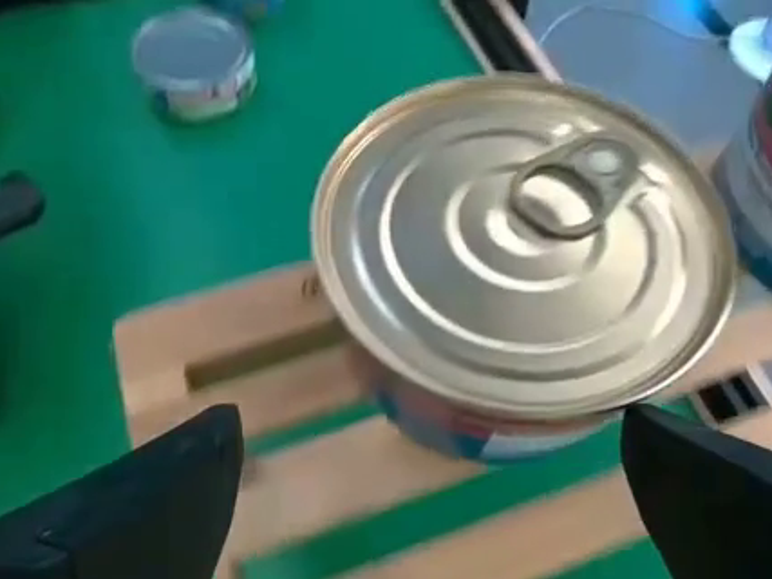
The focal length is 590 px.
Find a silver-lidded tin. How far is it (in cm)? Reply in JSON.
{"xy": [528, 236], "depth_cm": 12.5}
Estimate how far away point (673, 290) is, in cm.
12.4
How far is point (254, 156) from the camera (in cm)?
41.0
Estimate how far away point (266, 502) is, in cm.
13.6
